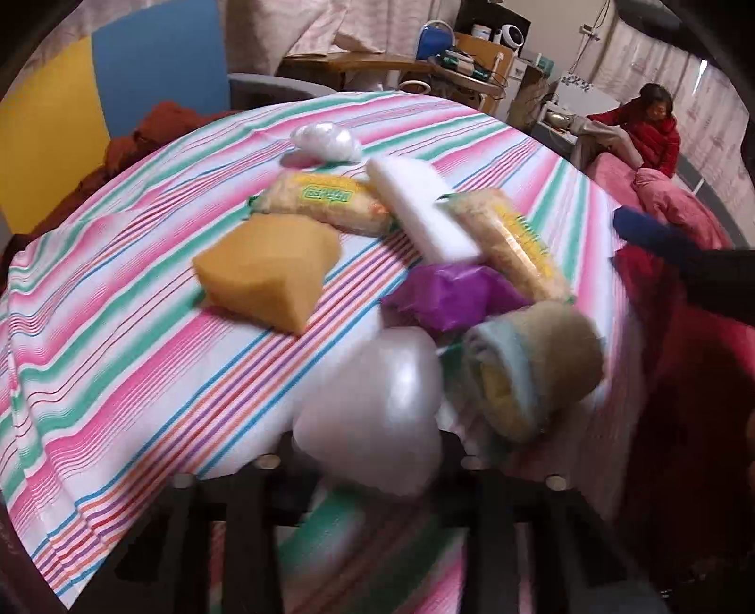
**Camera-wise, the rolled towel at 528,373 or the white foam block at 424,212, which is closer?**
the rolled towel

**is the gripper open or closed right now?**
looks closed around a shiny white object

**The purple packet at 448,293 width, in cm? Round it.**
3 centimeters

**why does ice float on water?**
ice floats because it's less dense than liquid water.

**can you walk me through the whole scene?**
a table with a striped pink, green and white cloth holds a bunch of small items, including an orange block, a white block, a purple wrapped thing, a rolled cloth and a couple of snack packets. a dark gripper is at the bottom with a shiny white object by its fingers. behind the table there's a cluttered desk, and someone in red is sitting off to the right.

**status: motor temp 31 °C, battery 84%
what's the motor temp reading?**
the motor temp is 31 °C.

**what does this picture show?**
it shows a gripper over a striped tablecloth with assorted small items on it, in a room where a person in red sits in the background.

